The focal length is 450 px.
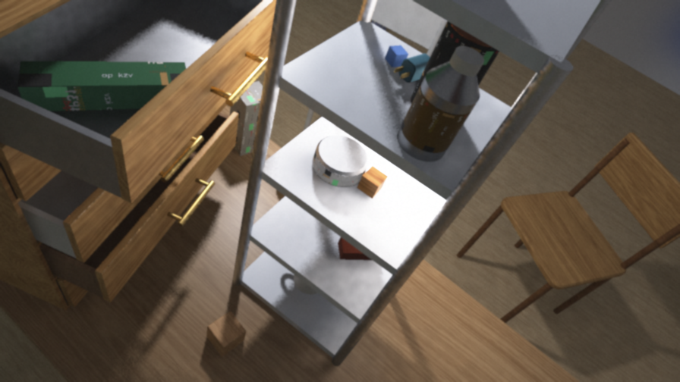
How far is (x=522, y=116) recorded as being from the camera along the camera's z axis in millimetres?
386

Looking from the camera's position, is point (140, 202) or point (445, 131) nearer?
point (445, 131)

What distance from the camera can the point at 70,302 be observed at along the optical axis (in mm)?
813

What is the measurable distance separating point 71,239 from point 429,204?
52.4cm

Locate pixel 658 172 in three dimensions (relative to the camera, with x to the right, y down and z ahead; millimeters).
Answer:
(1216, -71, 1706)

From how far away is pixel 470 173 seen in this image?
453 millimetres

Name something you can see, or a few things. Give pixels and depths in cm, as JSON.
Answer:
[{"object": "cube", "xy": [395, 55], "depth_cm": 59.7}, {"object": "plug", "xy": [413, 67], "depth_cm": 57.7}, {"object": "block", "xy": [225, 333], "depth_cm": 82.2}, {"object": "box", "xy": [94, 83], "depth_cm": 53.4}]

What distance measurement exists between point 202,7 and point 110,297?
0.506m

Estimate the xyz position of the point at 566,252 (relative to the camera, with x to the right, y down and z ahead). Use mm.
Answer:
(929, 254, 1831)

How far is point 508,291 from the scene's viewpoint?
2214 millimetres

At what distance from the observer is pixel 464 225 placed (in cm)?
241.6

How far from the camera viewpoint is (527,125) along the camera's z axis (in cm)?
39.4

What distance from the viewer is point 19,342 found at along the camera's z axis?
1.539 metres

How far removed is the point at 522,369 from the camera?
3.244ft

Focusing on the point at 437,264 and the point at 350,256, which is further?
the point at 437,264

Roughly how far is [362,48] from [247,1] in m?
0.258

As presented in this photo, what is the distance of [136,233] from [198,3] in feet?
1.311

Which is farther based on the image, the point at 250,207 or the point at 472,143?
the point at 250,207
